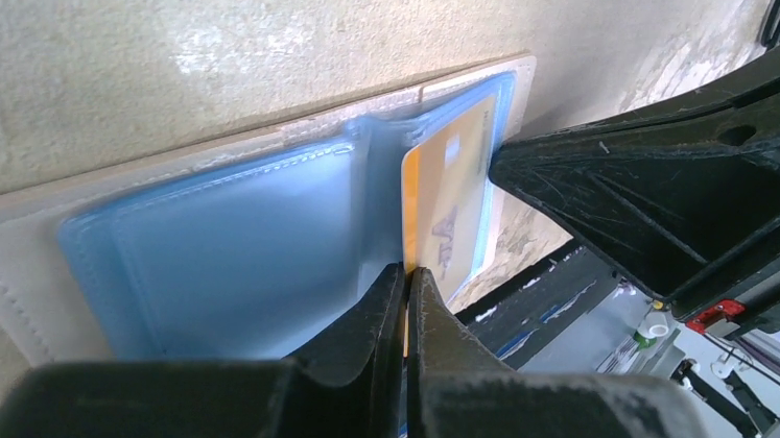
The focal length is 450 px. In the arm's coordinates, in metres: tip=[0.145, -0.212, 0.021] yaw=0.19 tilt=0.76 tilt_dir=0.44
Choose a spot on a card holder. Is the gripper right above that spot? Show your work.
Card holder: at (225, 260)
Going straight down, the gripper lands at: (380, 250)
Offset right in the image ≈ -0.047 m
Offset up in the image ≈ 0.029 m, after correcting for the viewing angle (in raw pixels, the point is below the landing spot)
Image right, in the arm's axes = (cos(yaw), sin(yaw)) = (cos(0.19), sin(0.19)) = (0.982, 0.189)
Image up, in the arm's axes = (-sin(yaw), cos(yaw)) = (-0.189, 0.982)
Move = offset right × image right + offset up × image up = -0.047 × (0.982, 0.189) + 0.029 × (-0.189, 0.982) = (-0.052, 0.020) m
Goal = tip + move = (0.145, -0.212) + (-0.052, 0.020) = (0.093, -0.192) m
Distance to move = √((-0.052)² + 0.020²) = 0.056 m
Lined up (within 0.02 m)? 0.056 ≥ 0.02, so no
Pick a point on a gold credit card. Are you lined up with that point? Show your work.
Gold credit card: at (446, 163)
Going straight down, the gripper lands at: (380, 250)
Offset right in the image ≈ 0.024 m
Offset up in the image ≈ 0.030 m
Image right, in the arm's axes = (cos(yaw), sin(yaw)) = (cos(0.19), sin(0.19)) = (0.982, 0.189)
Image up, in the arm's axes = (-sin(yaw), cos(yaw)) = (-0.189, 0.982)
Move = offset right × image right + offset up × image up = 0.024 × (0.982, 0.189) + 0.030 × (-0.189, 0.982) = (0.018, 0.034) m
Goal = tip + move = (0.145, -0.212) + (0.018, 0.034) = (0.163, -0.178) m
Distance to move = √(0.018² + 0.034²) = 0.038 m
Lined up (within 0.02 m)? 0.038 ≥ 0.02, so no
